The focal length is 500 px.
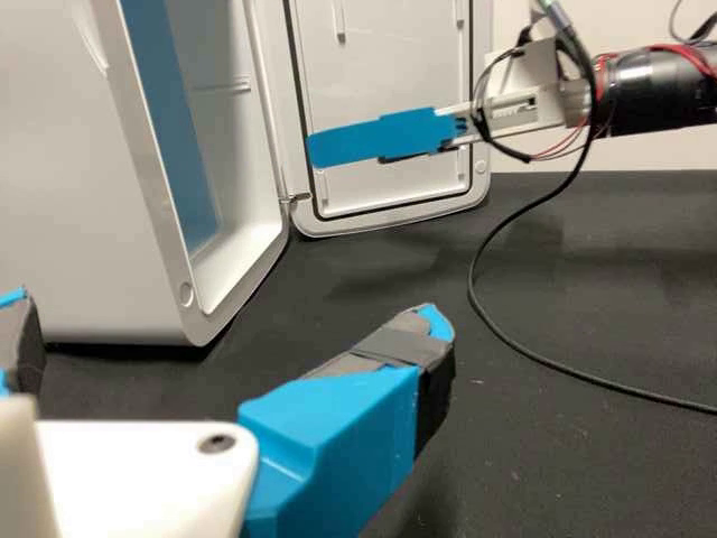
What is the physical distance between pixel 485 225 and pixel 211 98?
33.2 centimetres

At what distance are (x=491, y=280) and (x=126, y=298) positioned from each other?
0.996 feet

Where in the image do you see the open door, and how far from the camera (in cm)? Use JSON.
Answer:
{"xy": [381, 66], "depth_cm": 55.4}

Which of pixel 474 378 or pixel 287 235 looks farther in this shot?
pixel 287 235

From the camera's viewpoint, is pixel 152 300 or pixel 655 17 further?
pixel 655 17

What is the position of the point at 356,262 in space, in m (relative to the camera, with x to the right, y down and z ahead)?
(0.001, -0.008, 0.531)

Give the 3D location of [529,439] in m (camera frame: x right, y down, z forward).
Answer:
(0.097, 0.094, 0.282)

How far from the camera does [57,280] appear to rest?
0.36 meters

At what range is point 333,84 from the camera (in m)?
0.55

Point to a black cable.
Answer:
(534, 354)

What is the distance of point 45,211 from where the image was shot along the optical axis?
0.33m

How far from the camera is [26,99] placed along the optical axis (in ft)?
0.99

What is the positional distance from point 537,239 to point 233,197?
33.7 cm

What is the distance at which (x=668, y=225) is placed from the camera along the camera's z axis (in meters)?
0.52

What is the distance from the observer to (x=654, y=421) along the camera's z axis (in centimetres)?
28.4

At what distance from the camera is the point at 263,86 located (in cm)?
52.3

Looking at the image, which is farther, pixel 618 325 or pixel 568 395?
pixel 618 325

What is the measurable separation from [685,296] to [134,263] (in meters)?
0.41

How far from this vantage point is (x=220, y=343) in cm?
40.9
